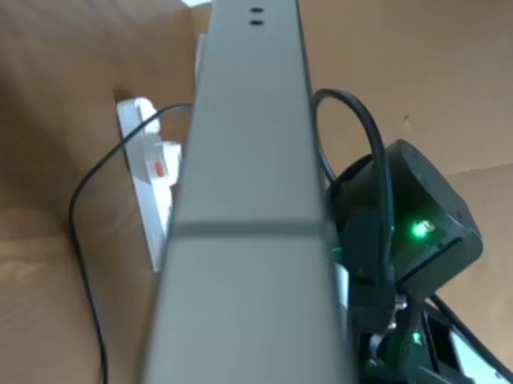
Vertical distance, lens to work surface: 0.256 metres
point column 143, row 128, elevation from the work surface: 0.028 metres
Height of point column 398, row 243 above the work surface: 0.270 metres
